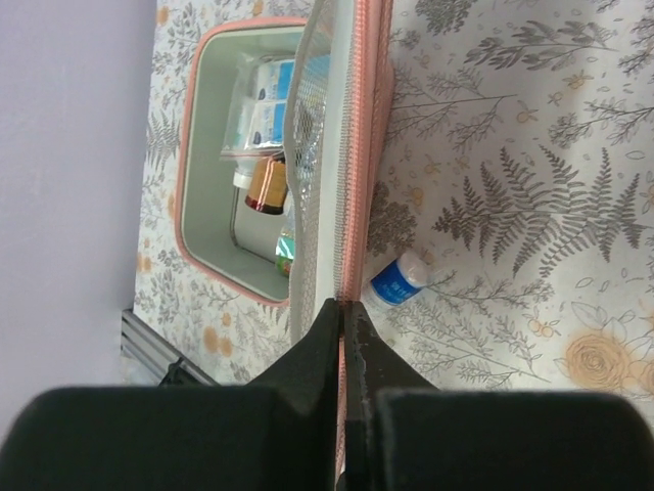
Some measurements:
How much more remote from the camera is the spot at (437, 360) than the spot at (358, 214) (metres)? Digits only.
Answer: 0.247
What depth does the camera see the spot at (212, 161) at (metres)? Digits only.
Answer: 0.529
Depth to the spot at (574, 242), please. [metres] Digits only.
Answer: 0.310
